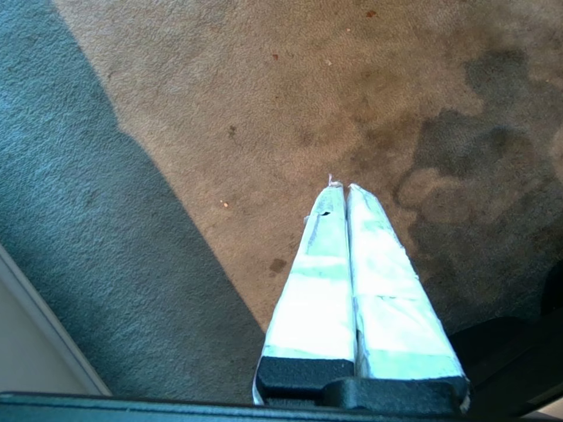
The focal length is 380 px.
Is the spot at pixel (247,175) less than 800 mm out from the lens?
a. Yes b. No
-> a
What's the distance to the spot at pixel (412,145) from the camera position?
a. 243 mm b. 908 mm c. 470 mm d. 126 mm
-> c
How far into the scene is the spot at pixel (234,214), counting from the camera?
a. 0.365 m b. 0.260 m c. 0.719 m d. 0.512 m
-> d
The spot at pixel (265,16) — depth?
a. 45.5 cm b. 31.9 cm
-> a
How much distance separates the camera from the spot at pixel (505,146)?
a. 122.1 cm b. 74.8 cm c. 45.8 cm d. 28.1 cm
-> c
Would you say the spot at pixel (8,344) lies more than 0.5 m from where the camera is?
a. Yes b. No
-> b
